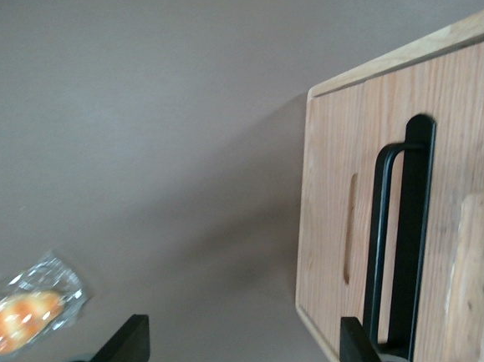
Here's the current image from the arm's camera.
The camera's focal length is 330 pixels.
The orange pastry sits thirty-six centimetres from the gripper's fingertips.
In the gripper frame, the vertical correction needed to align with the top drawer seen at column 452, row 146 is eight centimetres up.
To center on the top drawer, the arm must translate right.
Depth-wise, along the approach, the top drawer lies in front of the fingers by five centimetres.
